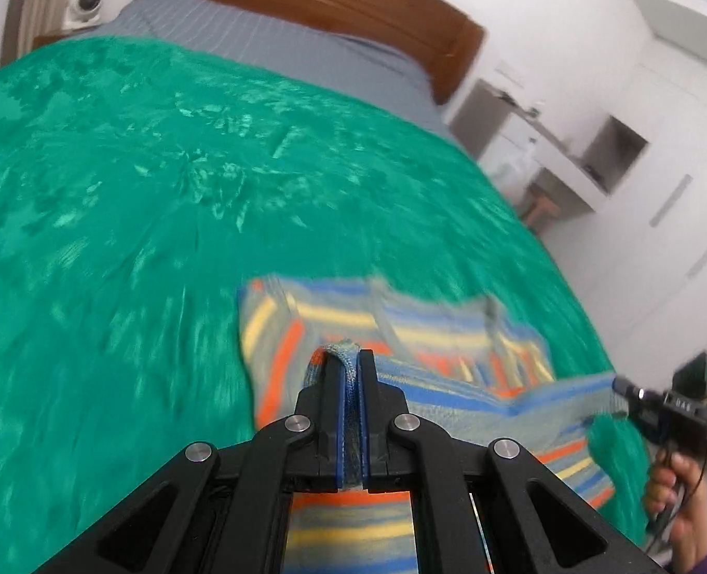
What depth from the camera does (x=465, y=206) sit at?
55.6 cm

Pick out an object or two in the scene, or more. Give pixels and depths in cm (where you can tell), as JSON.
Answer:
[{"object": "headboard", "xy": [310, 1]}, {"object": "green bedspread", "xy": [118, 183], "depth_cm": 22.8}, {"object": "striped garment", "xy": [402, 332], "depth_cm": 26.7}]

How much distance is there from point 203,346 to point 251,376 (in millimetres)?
36

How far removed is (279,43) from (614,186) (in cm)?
228.7

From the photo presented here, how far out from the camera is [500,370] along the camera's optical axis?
0.941ft

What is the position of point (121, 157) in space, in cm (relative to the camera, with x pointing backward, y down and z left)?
(-24.9, -13.4, 24.2)

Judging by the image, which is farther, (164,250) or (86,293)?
(164,250)

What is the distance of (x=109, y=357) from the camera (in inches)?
5.74

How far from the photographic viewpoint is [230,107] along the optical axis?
42.6 centimetres

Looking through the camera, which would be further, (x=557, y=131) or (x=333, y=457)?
(x=557, y=131)

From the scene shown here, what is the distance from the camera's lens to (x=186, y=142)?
12.33 inches

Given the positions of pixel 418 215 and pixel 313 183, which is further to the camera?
pixel 418 215

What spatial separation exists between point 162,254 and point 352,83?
96.3cm

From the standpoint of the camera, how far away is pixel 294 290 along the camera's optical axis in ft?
0.80

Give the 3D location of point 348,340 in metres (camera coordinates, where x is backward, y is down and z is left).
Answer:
(-0.234, 0.040, 0.004)

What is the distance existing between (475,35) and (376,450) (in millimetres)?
1864

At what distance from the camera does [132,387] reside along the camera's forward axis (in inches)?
5.68

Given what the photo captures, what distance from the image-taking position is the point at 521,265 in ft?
1.65
